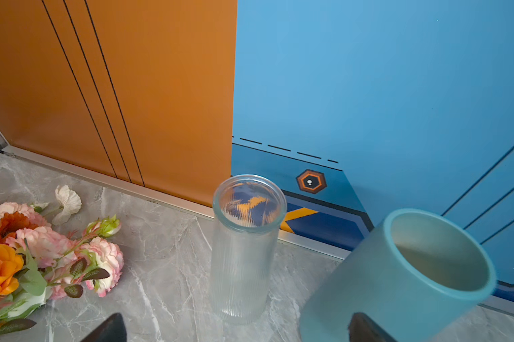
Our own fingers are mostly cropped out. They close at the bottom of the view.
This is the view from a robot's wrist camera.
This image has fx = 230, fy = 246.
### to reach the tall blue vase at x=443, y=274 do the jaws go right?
Yep

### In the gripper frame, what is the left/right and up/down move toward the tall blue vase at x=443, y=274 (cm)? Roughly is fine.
Right: 17 centimeters; down: 5 centimeters

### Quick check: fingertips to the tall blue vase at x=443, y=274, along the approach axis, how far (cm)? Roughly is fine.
7 centimeters

